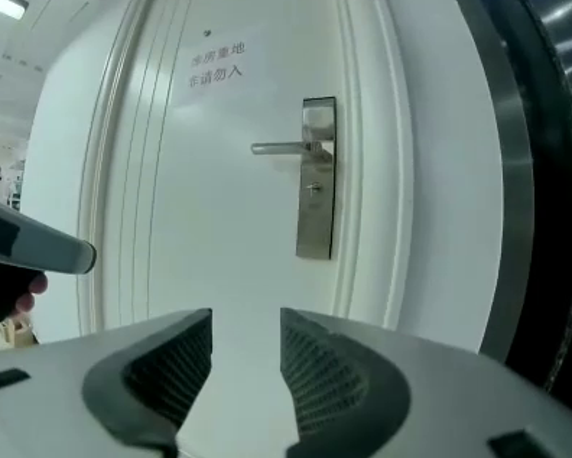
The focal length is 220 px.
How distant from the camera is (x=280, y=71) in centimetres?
45.5

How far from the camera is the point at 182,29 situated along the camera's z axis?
0.55 metres

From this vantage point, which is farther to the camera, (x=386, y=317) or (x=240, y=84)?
(x=240, y=84)

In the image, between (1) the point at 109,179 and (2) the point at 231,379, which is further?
(1) the point at 109,179

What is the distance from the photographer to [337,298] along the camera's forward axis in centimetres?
39.7

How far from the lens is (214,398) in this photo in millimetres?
511

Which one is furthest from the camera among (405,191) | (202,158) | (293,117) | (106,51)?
(106,51)

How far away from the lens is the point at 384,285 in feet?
1.17

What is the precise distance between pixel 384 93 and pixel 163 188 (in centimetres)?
59.2

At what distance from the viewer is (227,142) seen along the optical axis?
496 millimetres

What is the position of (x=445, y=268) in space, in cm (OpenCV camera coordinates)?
(27.5, 7.0, 34.6)

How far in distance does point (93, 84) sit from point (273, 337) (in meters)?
1.27

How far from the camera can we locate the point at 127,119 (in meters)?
0.62

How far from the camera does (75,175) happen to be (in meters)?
0.65

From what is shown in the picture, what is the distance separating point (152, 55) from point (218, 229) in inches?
29.83

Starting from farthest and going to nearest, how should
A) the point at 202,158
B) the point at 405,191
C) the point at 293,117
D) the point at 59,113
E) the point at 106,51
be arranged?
the point at 59,113, the point at 106,51, the point at 202,158, the point at 293,117, the point at 405,191

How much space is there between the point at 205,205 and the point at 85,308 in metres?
0.73

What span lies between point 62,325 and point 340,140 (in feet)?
4.49

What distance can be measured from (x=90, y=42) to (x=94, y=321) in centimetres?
157.8

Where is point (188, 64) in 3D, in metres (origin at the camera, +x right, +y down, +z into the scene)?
(-0.294, -0.526, 0.534)

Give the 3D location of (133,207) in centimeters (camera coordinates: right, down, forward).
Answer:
(-48.9, -6.3, 59.5)

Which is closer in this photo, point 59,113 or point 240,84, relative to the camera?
point 240,84

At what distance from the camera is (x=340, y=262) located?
1.306 feet
